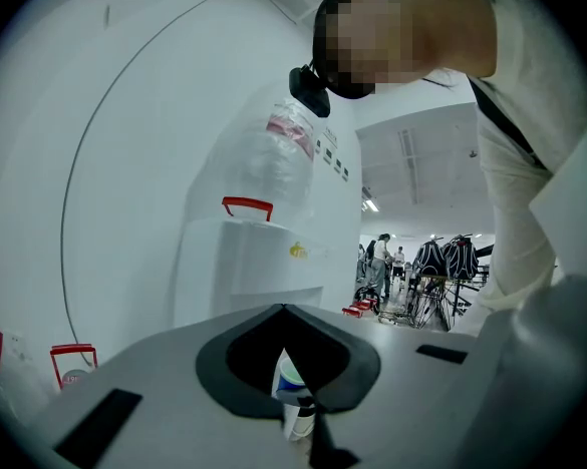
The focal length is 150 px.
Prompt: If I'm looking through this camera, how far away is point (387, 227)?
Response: Approximately 585 cm.

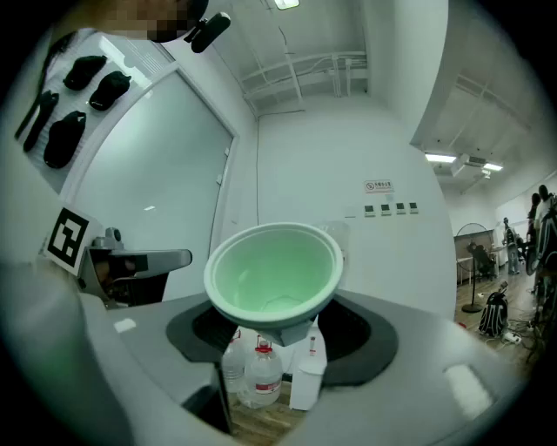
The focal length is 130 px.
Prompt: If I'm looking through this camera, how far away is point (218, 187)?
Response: Approximately 109 cm.

